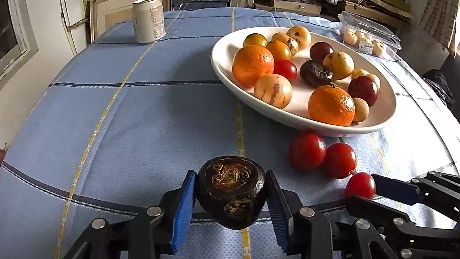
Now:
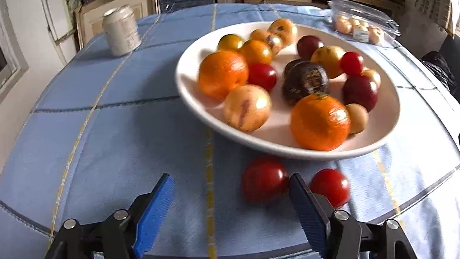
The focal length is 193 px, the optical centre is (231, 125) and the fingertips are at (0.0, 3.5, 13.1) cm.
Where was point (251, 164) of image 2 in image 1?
[280, 133]
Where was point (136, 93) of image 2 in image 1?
[166, 75]
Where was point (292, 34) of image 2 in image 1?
[307, 40]
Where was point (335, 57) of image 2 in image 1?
[344, 61]
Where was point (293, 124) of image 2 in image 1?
[312, 106]
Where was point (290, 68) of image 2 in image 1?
[305, 67]
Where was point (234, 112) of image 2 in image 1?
[266, 92]
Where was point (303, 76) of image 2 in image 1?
[317, 73]
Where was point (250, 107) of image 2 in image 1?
[279, 89]
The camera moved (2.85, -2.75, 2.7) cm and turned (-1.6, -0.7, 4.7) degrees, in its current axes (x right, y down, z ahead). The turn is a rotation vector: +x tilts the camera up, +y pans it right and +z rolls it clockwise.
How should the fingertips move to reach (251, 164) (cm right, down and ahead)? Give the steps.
Match in image 1: (280, 133)
Lens distortion: small
Corrected for the turn = (280, 133) rotated by (1.6, 0.7, -4.7) degrees = (283, 123)
Disparity in y = 123 - 164 = -41 px
Pixels from centre = 123 - 125 = -2 px
Depth = (focal length * move down - pixels from centre * move ahead) / disparity = (193 * (-2.75) - (-2) * 2.7) / (-41) = (-530.75 - (-5.4)) / (-41) = -525.35 / (-41) = 12.8 cm
Right of the camera = (x - centre x) * depth / focal length = (251 - 231) * 12.8 / 193 = 1.3 cm
Down from the camera = (y - centre y) * depth / focal length = (164 - 125) * 12.8 / 193 = 2.6 cm
Offset = (right, down, depth) - fingertips = (1.3, 2.6, 12.8) - (0.0, 3.5, 13.1) = (1.3, -0.9, -0.3) cm
Between the fingers? yes
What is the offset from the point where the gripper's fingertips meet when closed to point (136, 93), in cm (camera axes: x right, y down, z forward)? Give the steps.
Match in image 1: (166, 75)
Lens distortion: too large to triangulate
Depth by eye ≈ 22.2 cm
Right of the camera ≈ -12.0 cm
Down from the camera ≈ -4.1 cm
Offset = (right, down, depth) - fingertips = (-12.0, -4.1, 22.2) - (0.0, 3.5, 13.1) = (-12.0, -7.6, 9.1) cm
Between the fingers? no
